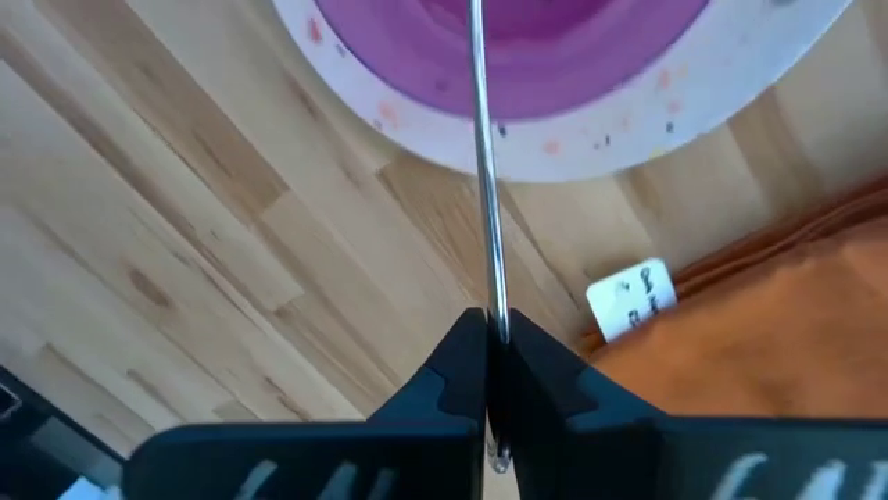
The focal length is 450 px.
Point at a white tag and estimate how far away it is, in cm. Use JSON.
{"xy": [633, 293], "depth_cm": 20.3}
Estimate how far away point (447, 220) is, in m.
0.222
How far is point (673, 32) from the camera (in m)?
0.155
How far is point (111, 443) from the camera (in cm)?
43.3
